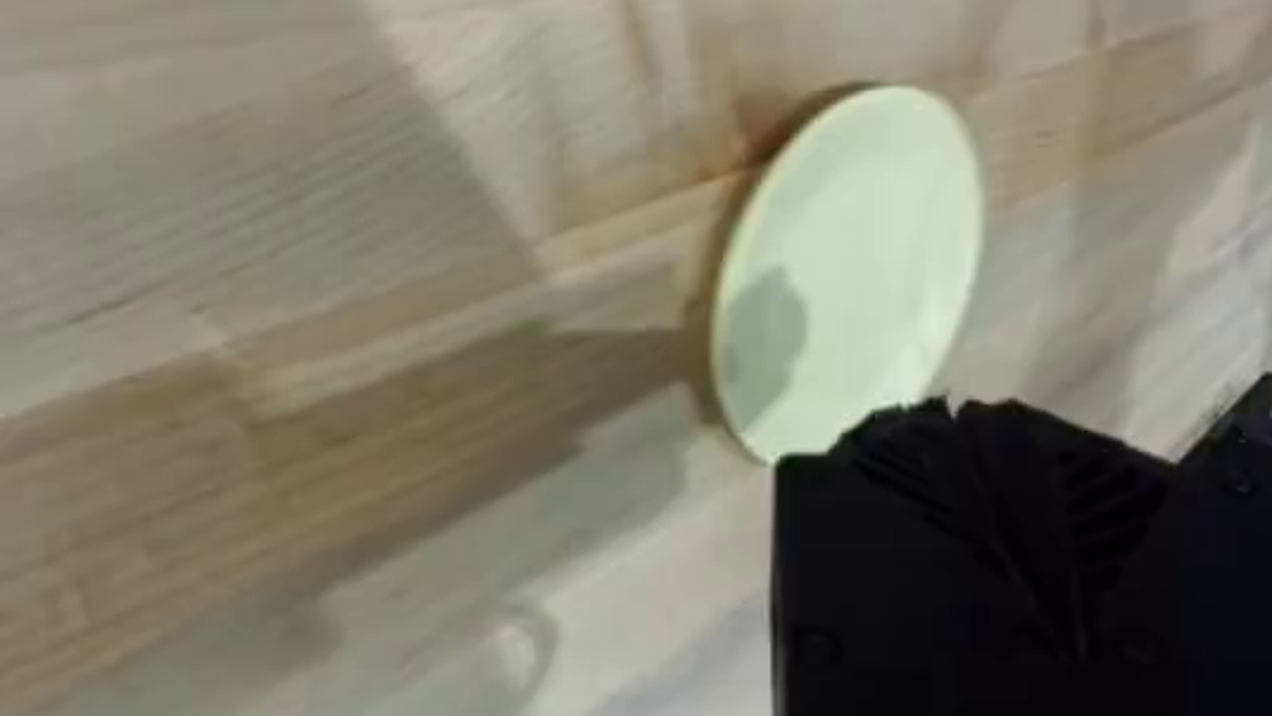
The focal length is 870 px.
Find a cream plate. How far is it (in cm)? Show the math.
Position in the image: (849, 265)
Endpoints: (772, 463), (910, 86)
Apparent span = √((910 − 772)² + (463 − 86)²) = 401 px
True span ≈ 11.5 cm
Depth = focal length × true span / apparent span = 870 × 11.5 / 401 = 25.0 cm
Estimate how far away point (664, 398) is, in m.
0.223
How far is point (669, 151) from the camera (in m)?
0.198
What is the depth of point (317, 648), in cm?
17.8
